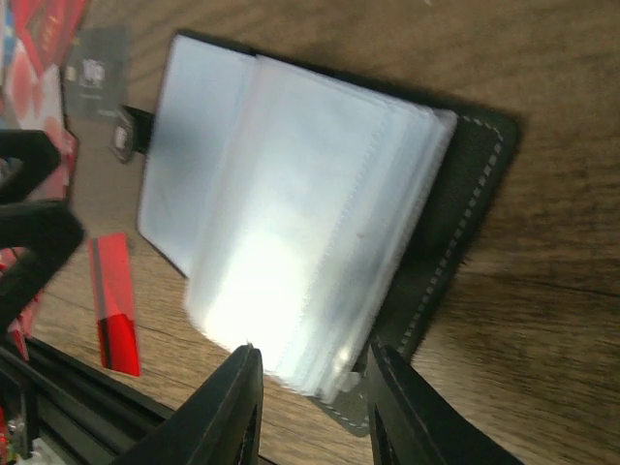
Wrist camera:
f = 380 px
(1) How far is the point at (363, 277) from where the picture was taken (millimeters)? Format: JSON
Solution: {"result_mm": 111}
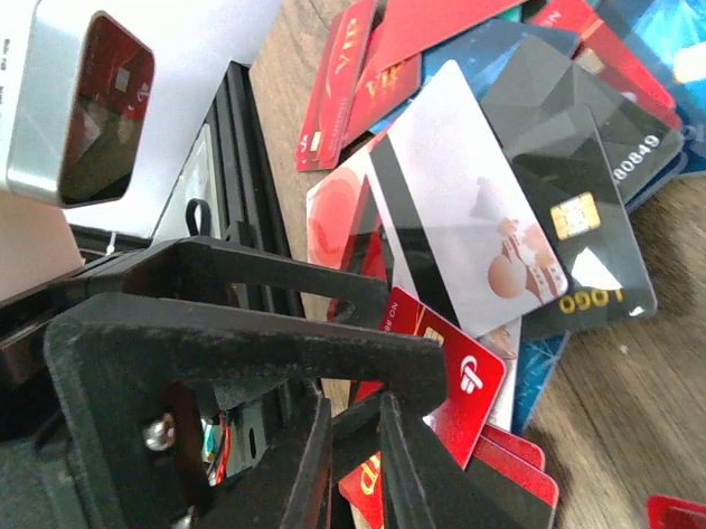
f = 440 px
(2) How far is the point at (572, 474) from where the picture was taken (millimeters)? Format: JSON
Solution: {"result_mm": 109}
